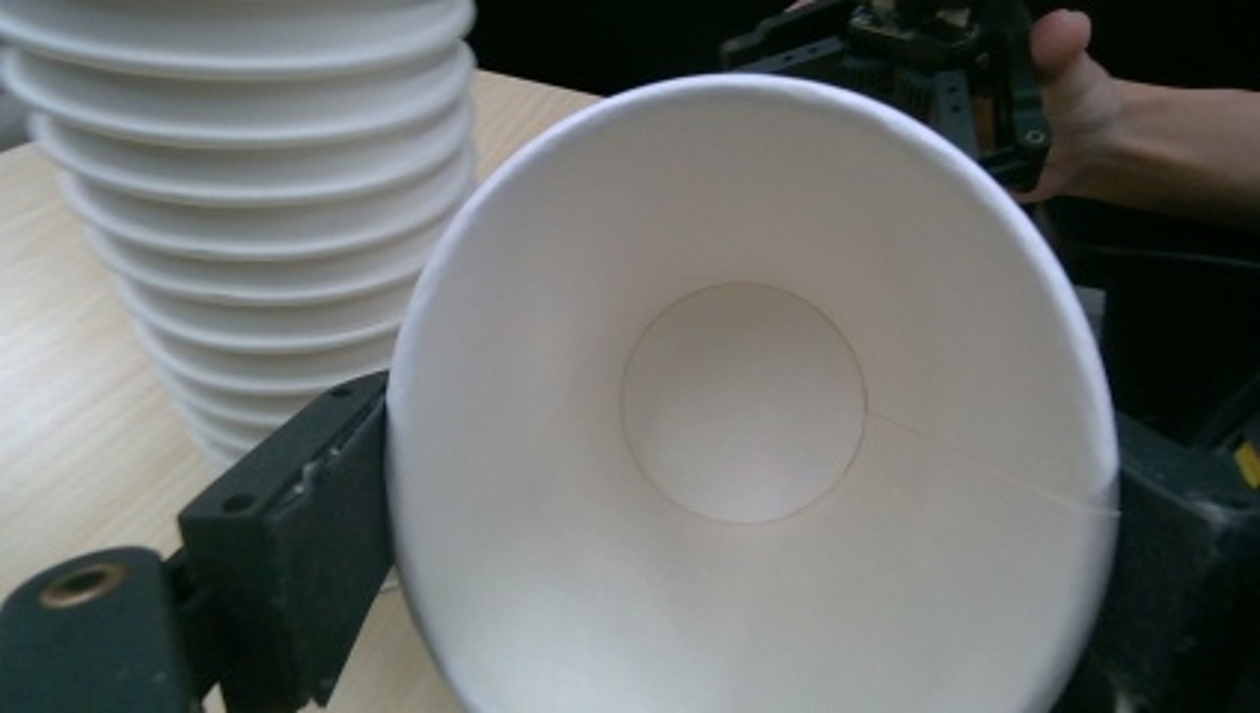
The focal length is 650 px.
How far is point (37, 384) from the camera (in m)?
0.27
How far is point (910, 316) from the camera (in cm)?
8.9
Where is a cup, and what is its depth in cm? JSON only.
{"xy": [744, 402], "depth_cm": 11.1}
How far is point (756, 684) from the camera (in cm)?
8.8
